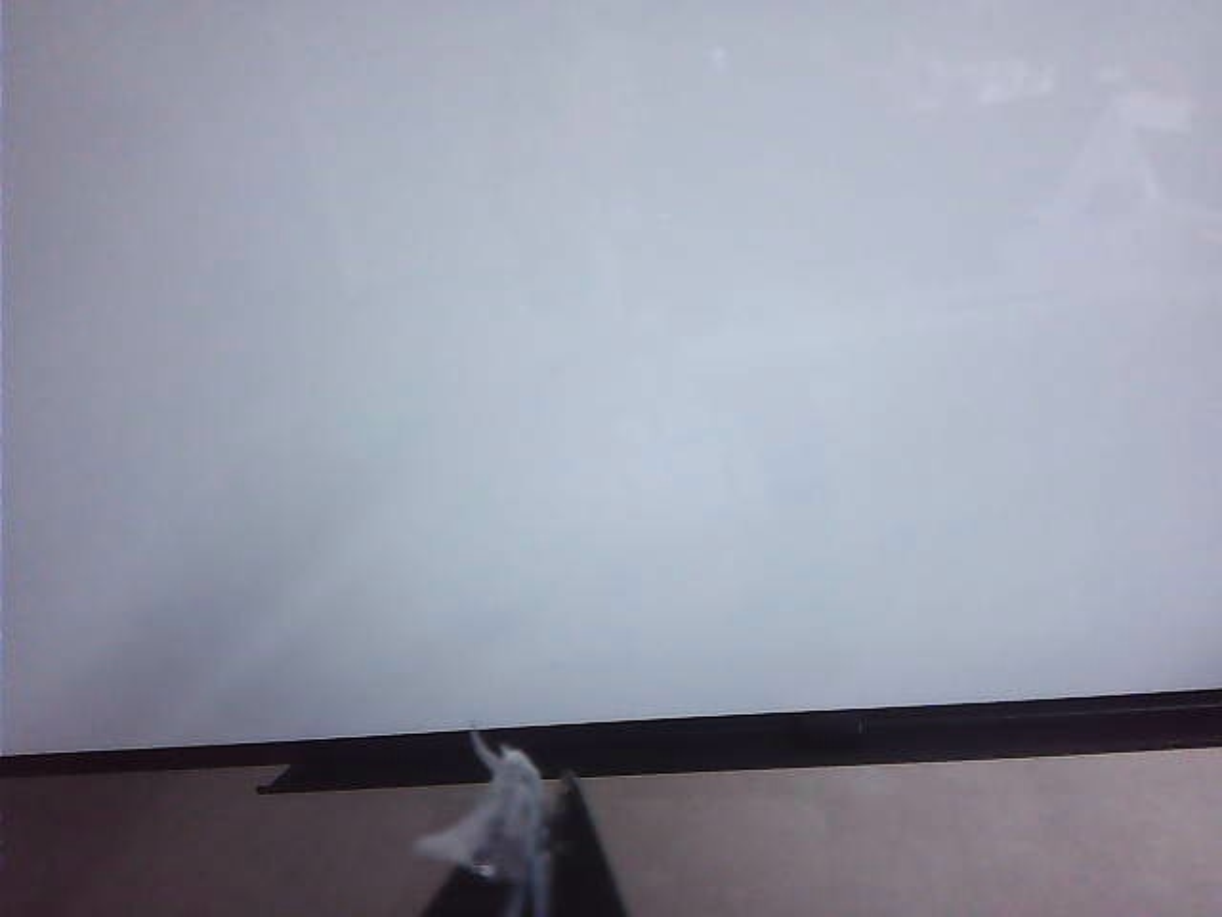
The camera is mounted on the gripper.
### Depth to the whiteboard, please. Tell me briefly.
That's 0.428 m.

